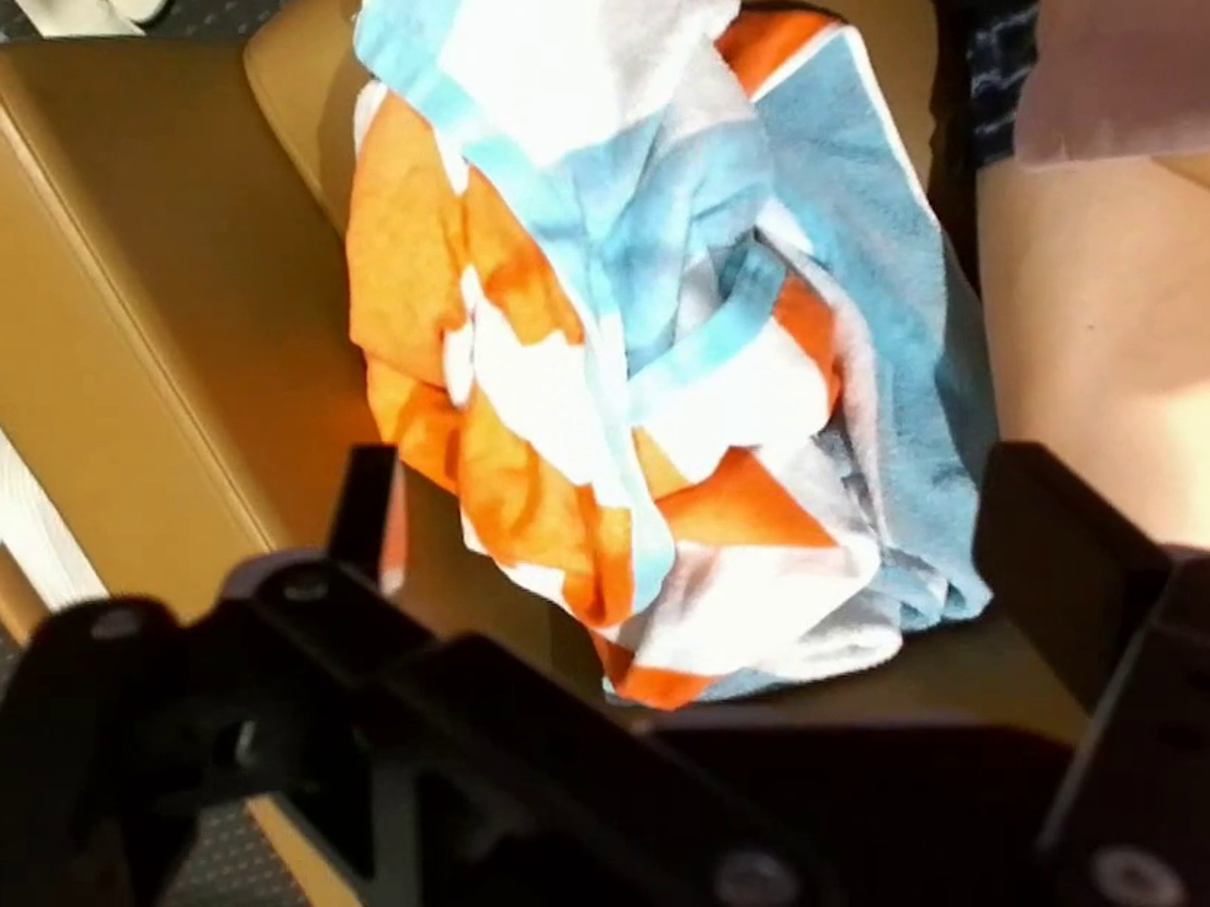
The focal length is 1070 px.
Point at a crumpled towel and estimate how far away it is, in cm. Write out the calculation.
Location: (594, 222)
Edge pixels: (351, 315), (938, 221)
Size in the image = √((938 - 351)² + (315 - 221)²) = 594 px
Real size ≈ 33.2 cm
Distance = focal length · real size / size in the image = 1070 · 33.2 / 594 = 59.8 cm
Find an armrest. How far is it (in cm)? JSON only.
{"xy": [40, 312], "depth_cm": 49.5}
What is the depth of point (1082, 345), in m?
0.510
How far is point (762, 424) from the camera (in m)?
0.571
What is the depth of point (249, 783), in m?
0.116
